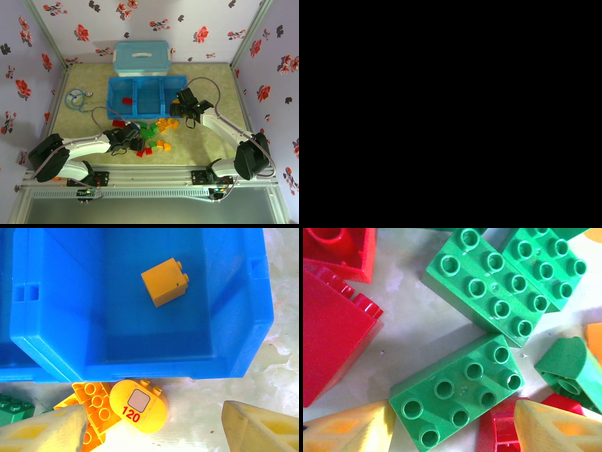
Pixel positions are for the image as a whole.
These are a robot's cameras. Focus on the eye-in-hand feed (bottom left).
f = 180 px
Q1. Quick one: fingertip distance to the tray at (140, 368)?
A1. About 2.8 in.

